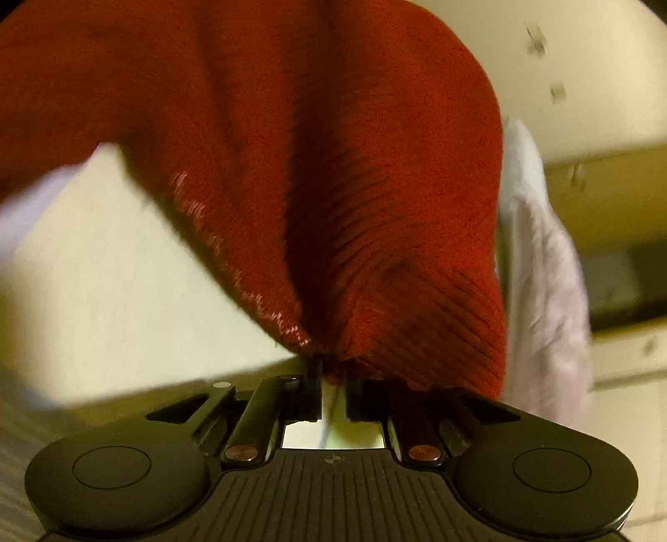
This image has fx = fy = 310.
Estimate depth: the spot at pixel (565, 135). About 143.0 centimetres.
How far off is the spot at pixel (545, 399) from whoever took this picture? About 34.1 centimetres.
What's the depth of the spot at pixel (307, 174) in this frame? About 12.8 centimetres.
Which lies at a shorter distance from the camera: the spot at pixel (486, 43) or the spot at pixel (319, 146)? The spot at pixel (319, 146).
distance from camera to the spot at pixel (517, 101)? About 139.5 centimetres.
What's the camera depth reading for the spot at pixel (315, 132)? About 12.7 centimetres.
